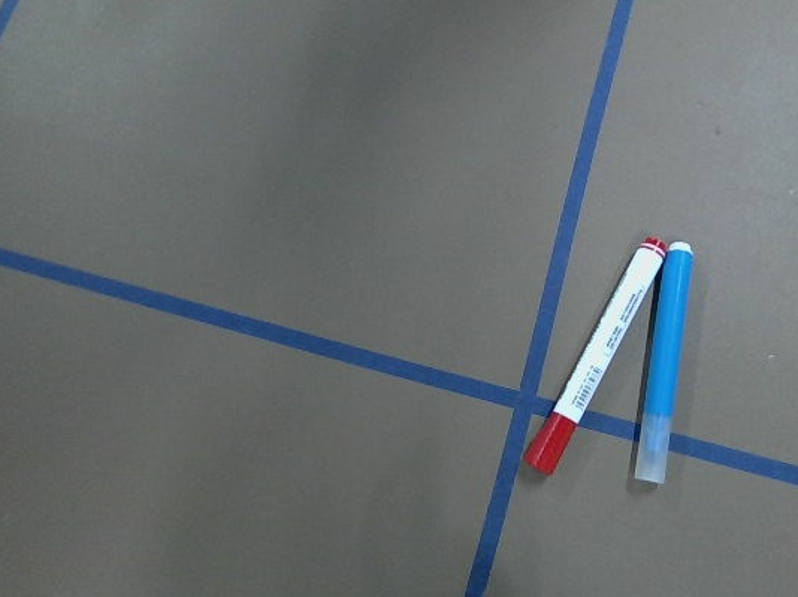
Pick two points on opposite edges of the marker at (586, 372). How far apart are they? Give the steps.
Actual span ≈ 14.2 cm
Endpoints: (536, 467), (656, 240)
Span in the image = √((656 − 536)² + (467 − 240)²) = 257 px
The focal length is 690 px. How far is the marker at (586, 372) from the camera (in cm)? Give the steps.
Depth = focal length × actual span / span in the image = 690 × 14.2 / 257 = 38.1 cm
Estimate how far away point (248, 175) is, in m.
0.42
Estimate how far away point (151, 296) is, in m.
0.41
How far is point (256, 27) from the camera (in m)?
0.45
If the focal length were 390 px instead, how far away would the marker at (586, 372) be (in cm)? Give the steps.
Depth = focal length × actual span / span in the image = 390 × 14.2 / 257 = 21.5 cm
